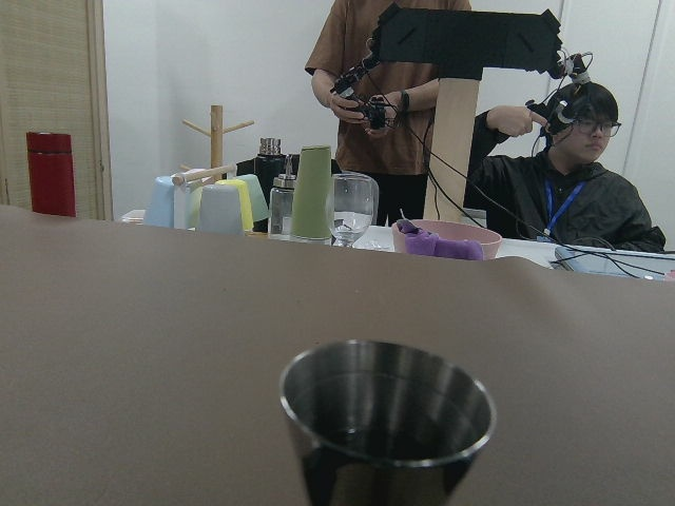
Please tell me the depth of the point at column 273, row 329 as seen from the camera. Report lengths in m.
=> The depth is 0.416 meters.
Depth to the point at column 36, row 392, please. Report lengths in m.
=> The point at column 36, row 392 sits about 0.302 meters away.
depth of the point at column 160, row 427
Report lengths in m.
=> 0.277 meters, roughly.
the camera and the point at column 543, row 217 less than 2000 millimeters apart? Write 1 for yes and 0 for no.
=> 1
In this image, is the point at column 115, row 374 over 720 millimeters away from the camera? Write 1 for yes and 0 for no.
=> 0
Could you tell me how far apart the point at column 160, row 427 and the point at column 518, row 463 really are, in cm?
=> Straight line: 20.0 centimeters.
